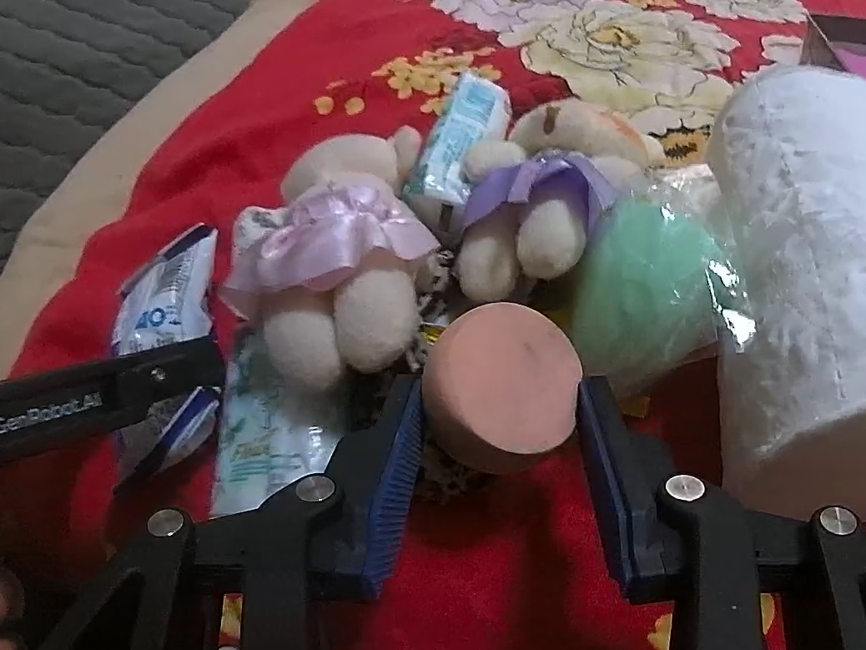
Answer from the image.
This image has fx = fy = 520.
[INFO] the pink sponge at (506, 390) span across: 1.4 inches
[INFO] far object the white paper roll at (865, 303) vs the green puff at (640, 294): the green puff
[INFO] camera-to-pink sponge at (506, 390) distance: 4.4 inches
